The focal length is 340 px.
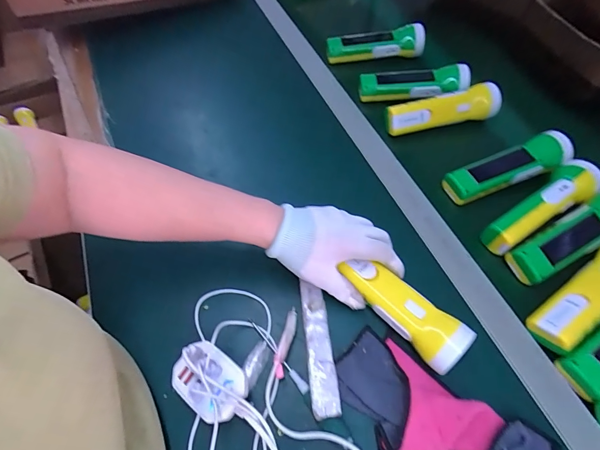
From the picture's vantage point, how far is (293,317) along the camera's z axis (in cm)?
36.9

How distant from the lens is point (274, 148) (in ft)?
2.256

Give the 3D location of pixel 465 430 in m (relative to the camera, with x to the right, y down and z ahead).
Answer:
(0.150, 0.187, 0.310)

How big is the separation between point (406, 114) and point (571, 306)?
1.050 ft

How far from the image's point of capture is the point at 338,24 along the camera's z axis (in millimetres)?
964

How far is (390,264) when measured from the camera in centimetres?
36.5

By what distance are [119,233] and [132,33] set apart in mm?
514

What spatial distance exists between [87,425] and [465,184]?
1.505 feet

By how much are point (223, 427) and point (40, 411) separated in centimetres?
17.2

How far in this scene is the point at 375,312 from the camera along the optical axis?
37.0 cm

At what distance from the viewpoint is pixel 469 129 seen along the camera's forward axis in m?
0.548

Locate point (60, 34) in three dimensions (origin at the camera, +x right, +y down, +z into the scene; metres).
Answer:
(-0.446, -0.354, 0.634)

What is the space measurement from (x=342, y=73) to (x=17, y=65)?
1.607 m

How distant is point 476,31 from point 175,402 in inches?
37.51

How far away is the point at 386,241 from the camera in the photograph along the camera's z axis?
0.368 meters

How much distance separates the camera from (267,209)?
35.3 centimetres

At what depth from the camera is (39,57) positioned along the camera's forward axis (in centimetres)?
143.8

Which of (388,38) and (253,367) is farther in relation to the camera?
(388,38)

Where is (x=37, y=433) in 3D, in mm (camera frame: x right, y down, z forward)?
(-142, 113, 184)

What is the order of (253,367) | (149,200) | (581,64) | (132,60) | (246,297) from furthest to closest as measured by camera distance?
(132,60) → (581,64) → (246,297) → (253,367) → (149,200)

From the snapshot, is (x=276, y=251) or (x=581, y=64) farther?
(x=581, y=64)

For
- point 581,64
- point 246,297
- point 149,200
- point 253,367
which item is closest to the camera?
point 149,200

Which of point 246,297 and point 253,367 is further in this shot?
point 246,297
